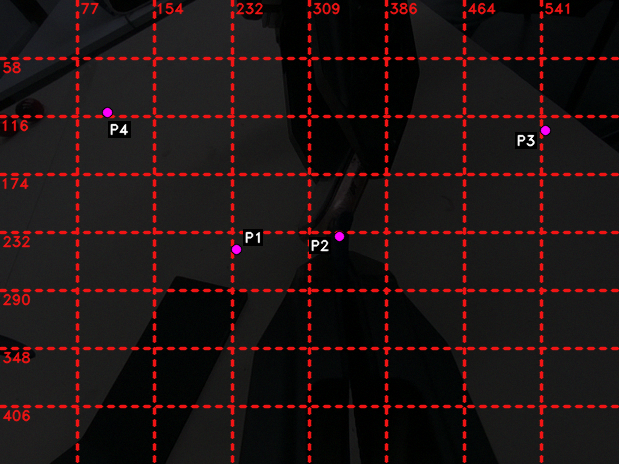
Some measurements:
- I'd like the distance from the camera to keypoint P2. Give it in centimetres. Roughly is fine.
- It's roughly 9 cm from the lens.
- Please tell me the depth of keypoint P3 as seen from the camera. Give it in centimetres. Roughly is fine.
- Keypoint P3 sits about 19 cm away.
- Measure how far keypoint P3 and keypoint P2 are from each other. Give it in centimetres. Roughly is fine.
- About 16 cm.
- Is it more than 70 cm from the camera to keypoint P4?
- no
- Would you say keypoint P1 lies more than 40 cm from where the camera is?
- no
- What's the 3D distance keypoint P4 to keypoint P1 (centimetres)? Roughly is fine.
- Somewhere around 32 cm.
